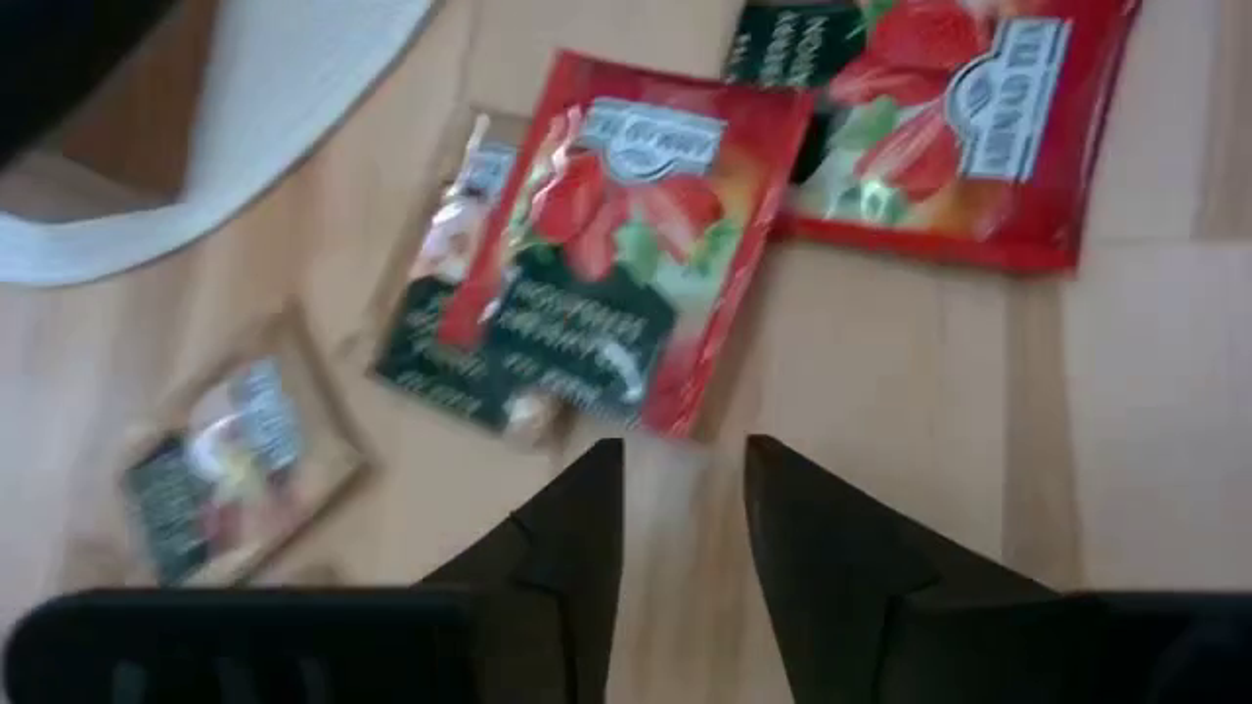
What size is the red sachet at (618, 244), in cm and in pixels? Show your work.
Physical size: about 7.8 cm
Edge pixels: (558, 394), (686, 79)
Apparent size = sqrt((686 - 558)^2 + (394 - 79)^2) = 340 px
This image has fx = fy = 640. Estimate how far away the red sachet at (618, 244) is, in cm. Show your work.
Depth = focal length * physical size / apparent size = 640 * 7.8 / 340 = 14.7 cm
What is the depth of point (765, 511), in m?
0.091
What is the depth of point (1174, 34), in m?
0.139
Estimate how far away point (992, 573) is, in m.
0.061
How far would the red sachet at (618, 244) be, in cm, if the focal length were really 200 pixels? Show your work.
Depth = focal length * physical size / apparent size = 200 * 7.8 / 340 = 4.6 cm
